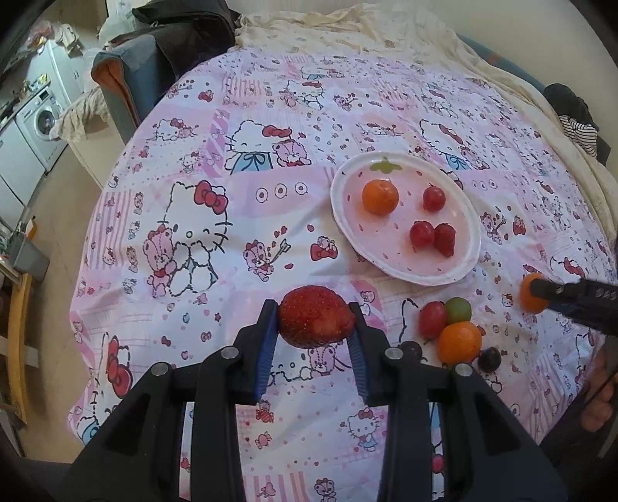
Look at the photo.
**How far back from the lens is point (189, 285)? Use inches.**
8.2

**Can you tell how far point (236, 268) is from the camera? Use inches.**
8.9

**closest to cam between point (282, 326) and point (216, 97)?**
point (282, 326)

**Which one is farther, camera-wise: point (319, 376) or point (329, 264)?**
point (329, 264)

**What is the distance between the camera and point (353, 136)? Use inches.**
12.9

**Estimate the true distance between point (353, 136) and point (319, 376). Use inches.**
12.5

**Straight-line distance, point (329, 264) to point (189, 285)? Use inches.**
5.5

